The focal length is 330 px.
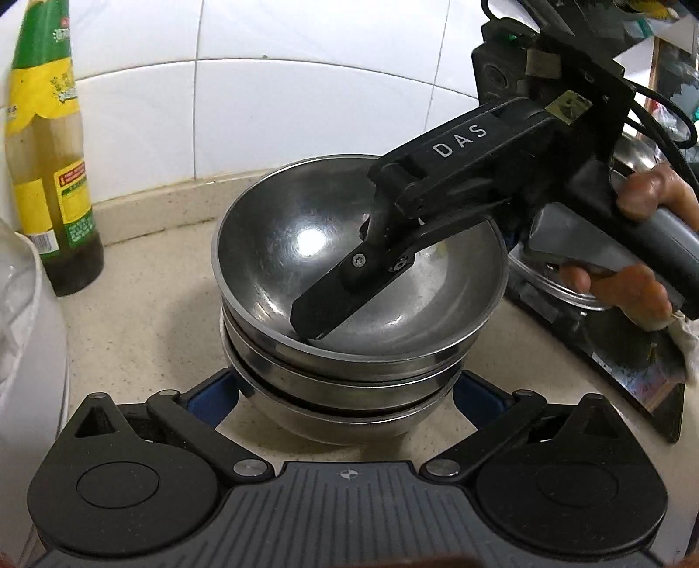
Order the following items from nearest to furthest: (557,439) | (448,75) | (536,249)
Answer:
(557,439) → (536,249) → (448,75)

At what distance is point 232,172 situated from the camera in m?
0.314

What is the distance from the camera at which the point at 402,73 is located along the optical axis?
35.3cm

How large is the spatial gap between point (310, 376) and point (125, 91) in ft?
0.964

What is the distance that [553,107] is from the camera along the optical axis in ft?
0.337

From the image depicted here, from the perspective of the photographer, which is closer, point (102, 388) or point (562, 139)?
point (562, 139)

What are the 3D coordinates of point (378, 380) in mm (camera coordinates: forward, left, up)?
(95, -9, -26)

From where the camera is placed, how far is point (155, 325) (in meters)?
0.192

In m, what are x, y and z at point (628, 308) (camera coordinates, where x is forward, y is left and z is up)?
(0.113, -0.133, -0.007)

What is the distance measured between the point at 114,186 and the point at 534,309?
1.341 ft

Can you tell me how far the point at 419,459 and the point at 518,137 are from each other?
0.493 feet

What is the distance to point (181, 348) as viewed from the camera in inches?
7.15

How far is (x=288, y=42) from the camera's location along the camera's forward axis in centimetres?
25.6

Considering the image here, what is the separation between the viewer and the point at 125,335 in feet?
0.587

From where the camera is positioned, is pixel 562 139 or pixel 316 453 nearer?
pixel 562 139

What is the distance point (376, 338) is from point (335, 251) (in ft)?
0.156

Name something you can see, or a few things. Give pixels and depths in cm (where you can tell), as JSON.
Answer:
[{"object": "green-and-yellow sauce bottle", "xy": [48, 175]}, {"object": "top bowl", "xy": [306, 245], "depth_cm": 15.5}, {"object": "black stove", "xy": [612, 350], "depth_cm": 22.8}, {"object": "bottom bowl", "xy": [350, 420], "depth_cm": 10.5}]

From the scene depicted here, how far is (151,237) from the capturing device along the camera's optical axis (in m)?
0.274
